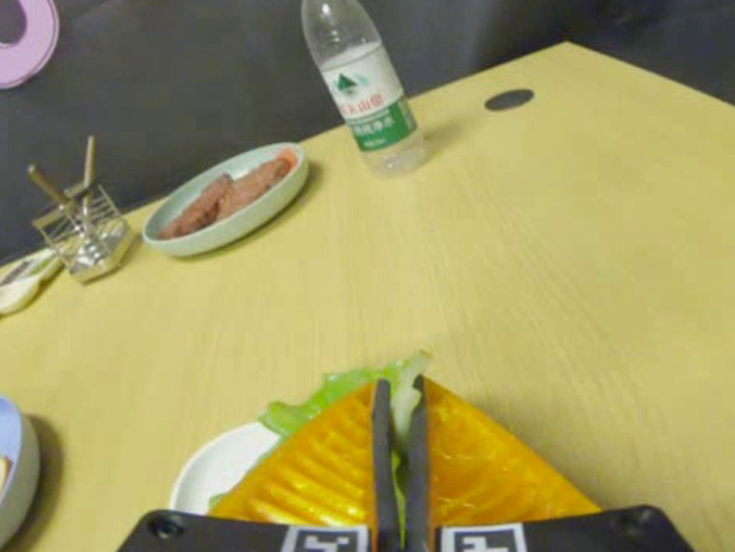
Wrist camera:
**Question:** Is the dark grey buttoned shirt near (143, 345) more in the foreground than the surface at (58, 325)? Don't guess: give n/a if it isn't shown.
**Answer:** n/a

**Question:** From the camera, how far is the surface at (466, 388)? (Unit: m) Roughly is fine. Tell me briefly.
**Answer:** The depth is 0.25m.

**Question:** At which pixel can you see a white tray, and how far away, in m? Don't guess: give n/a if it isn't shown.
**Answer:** (220, 464), 0.25m

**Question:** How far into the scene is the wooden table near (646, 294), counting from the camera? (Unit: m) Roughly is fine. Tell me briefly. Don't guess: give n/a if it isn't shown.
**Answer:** I'd estimate 0.25m.

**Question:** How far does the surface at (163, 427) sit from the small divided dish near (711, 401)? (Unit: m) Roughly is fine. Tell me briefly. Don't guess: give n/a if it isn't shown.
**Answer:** n/a

